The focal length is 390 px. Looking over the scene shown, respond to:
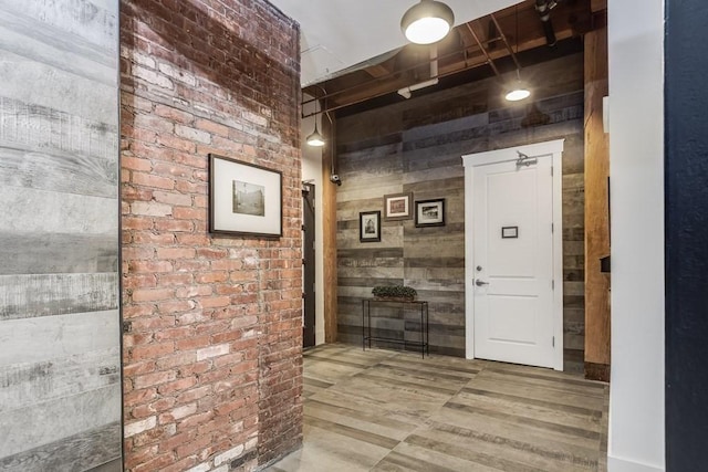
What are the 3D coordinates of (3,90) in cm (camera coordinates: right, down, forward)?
(-117, -49, 131)

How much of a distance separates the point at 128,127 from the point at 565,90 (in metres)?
4.18

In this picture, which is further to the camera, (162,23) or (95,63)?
(162,23)

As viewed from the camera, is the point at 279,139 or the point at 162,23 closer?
the point at 162,23

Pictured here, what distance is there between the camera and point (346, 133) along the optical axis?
5824mm

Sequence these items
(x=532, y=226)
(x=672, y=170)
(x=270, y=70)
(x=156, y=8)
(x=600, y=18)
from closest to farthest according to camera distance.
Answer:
(x=672, y=170) < (x=156, y=8) < (x=270, y=70) < (x=600, y=18) < (x=532, y=226)

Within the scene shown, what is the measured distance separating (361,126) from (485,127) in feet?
5.86

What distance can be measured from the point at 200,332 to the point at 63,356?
690 mm

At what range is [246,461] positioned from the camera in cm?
232

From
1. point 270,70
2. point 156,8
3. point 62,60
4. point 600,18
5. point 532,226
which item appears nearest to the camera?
point 62,60

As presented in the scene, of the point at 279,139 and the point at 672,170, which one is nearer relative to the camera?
the point at 672,170

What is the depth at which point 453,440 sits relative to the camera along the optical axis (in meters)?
2.76

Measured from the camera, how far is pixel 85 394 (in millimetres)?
1504

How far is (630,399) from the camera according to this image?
156cm

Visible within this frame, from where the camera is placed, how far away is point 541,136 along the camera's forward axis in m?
4.33

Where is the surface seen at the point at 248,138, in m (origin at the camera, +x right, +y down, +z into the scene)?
(-0.64, -0.59, 2.40)

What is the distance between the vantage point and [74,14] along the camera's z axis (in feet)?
4.87

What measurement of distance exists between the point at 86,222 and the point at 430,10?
1.97 meters

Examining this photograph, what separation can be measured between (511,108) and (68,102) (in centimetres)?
431

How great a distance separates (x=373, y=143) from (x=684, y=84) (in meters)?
5.35

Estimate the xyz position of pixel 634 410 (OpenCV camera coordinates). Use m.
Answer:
(1.10, 0.69, 1.55)

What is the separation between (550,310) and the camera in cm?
424

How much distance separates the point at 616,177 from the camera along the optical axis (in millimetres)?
1544
